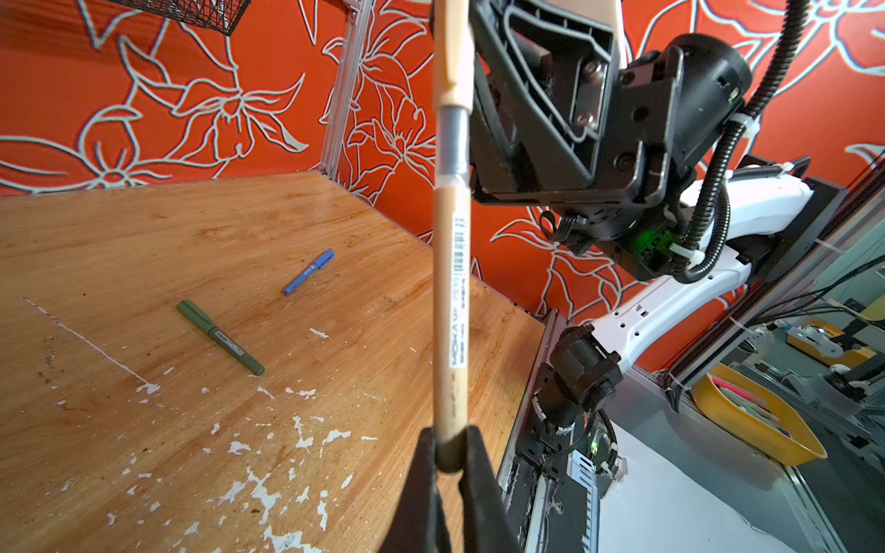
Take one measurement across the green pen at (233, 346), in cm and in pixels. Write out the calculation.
Physical span ≈ 13.8 cm
Edge pixels: (180, 302), (264, 372)
Apparent span = √((264 − 180)² + (372 − 302)²) = 109 px
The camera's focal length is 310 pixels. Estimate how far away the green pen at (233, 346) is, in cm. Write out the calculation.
Distance from the camera = focal length × physical span / apparent span = 310 × 13.8 / 109 = 39.2 cm
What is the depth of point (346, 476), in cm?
31.8
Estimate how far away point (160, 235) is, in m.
0.465
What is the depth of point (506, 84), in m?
0.107
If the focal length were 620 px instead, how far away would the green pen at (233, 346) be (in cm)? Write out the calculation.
Distance from the camera = focal length × physical span / apparent span = 620 × 13.8 / 109 = 78.5 cm
